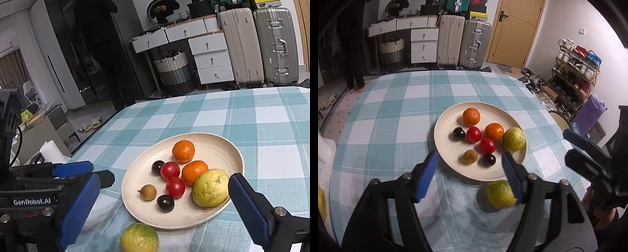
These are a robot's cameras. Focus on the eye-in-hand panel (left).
[INFO] est. distance the yellow-green guava seen at (210, 187) to the cream plate seen at (229, 152): 10.9 centimetres
[INFO] camera-to-cream plate seen at (229, 152) distance: 28.6 centimetres
[INFO] camera depth of the yellow-green guava seen at (210, 187): 20.3 centimetres
[INFO] 3D dist point (187, 213) to point (64, 43): 321.0 centimetres
[INFO] Euclidean point (192, 12)–point (239, 42): 57.5 centimetres
[INFO] depth reading for point (100, 250): 21.8 centimetres
[INFO] point (64, 43) z distance from camera: 248.8 centimetres
[INFO] point (239, 42) depth (from camera): 139.5 centimetres
